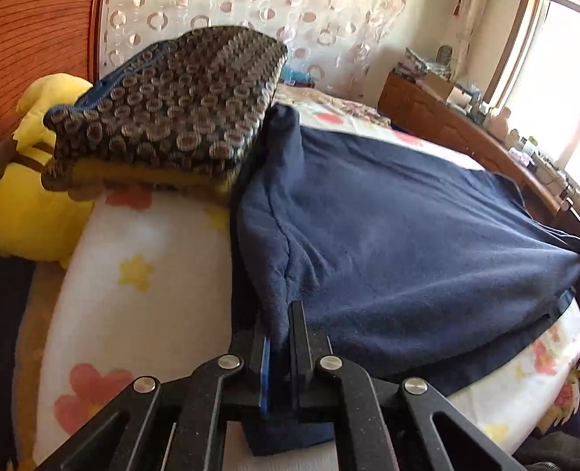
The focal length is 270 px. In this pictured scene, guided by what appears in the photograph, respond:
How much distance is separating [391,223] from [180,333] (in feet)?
0.573

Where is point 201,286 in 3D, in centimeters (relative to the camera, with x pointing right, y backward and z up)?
(-5.0, -14.9, -2.9)

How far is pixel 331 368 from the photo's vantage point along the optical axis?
71 mm

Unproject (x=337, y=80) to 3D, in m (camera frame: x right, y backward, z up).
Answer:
(0.379, -1.886, 1.216)

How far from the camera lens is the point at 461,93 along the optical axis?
1.394 metres

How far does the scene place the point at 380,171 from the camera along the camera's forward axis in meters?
0.282

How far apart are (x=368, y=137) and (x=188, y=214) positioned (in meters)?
0.270

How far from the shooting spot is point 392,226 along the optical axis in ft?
0.694

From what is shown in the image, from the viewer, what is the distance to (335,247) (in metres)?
0.173

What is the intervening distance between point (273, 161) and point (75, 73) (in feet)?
3.399

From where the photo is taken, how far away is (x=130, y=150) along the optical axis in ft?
0.514

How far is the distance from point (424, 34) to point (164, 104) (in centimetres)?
249.4

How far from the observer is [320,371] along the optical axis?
71 millimetres

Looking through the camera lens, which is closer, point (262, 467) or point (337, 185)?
point (262, 467)

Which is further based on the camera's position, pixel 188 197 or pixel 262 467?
pixel 188 197

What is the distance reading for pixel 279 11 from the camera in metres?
1.434

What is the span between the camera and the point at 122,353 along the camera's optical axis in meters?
0.106

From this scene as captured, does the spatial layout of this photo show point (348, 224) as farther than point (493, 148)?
No

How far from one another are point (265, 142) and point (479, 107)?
2009 millimetres

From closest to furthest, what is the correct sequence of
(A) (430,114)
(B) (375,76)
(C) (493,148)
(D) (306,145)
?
(D) (306,145)
(C) (493,148)
(A) (430,114)
(B) (375,76)

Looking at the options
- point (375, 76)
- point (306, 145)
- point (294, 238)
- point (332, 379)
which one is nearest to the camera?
point (332, 379)

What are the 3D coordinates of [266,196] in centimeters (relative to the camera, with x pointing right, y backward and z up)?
(-1.6, -18.4, 2.7)

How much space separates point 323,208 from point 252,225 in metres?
0.064
